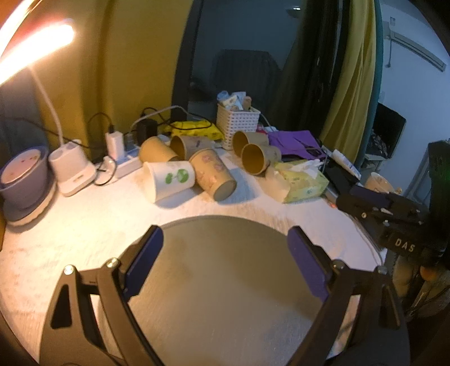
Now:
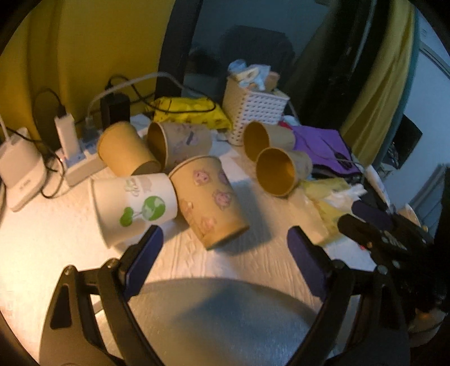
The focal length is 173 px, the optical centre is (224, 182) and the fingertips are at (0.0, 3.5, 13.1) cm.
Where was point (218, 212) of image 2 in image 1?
[217, 173]
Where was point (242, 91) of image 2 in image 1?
[227, 112]
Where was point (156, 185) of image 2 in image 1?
[183, 164]
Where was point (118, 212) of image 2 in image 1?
[164, 175]
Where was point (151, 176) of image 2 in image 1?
[179, 161]
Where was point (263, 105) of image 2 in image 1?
[242, 119]
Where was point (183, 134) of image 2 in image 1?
[194, 142]
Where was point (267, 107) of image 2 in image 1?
[246, 120]
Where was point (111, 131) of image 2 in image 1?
[149, 141]
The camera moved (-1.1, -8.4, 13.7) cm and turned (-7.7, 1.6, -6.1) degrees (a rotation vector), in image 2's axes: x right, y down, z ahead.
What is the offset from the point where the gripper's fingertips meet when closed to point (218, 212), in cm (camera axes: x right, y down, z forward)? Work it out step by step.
Match in image 1: (217, 173)
Lens distortion: small
Without the rotation = (217, 173) rotated by (7.7, -1.6, 6.1) degrees = (214, 148)
Disparity in y = 148 - 212 = -64 px
Pixels from centre = 148 - 182 = -34 px
Depth = (focal length * move down - pixels from centre * move ahead) / disparity = (173 * (-8.4) - (-34) * 13.7) / (-64) = (-1453.2 - (-465.8)) / (-64) = -987.4 / (-64) = 15.4 cm
Right of the camera = (x - centre x) * depth / focal length = (218 - 224) * 15.4 / 173 = -0.5 cm
Down from the camera = (y - centre y) * depth / focal length = (212 - 182) * 15.4 / 173 = 2.7 cm
Offset = (right, down, depth) - fingertips = (-0.5, 2.7, 15.4) - (0.0, 3.5, 13.1) = (-0.5, -0.8, 2.3) cm
Is that point where the fingertips would close? no
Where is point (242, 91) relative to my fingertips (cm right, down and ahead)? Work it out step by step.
Match in image 1: (227, 112)
Lens distortion: large, but it has little effect on this depth
Without the rotation = (227, 112) rotated by (7.7, -1.6, 6.1) degrees = (231, 84)
Disparity in x = 231 - 242 = -11 px
Pixels from centre = 231 - 224 = 7 px
Depth = (focal length * move right - pixels from centre * move ahead) / disparity = (173 * (-1.1) - 7 * 13.7) / (-11) = (-190.3 - 95.9) / (-11) = -286.2 / (-11) = 26.0 cm
Right of the camera: about 2.9 cm
Down from the camera: about -15.3 cm
Offset = (right, down, depth) - fingertips = (2.9, -15.3, 26.0) - (0.0, 3.5, 13.1) = (2.9, -18.8, 12.9) cm
Is that point where the fingertips would close? no
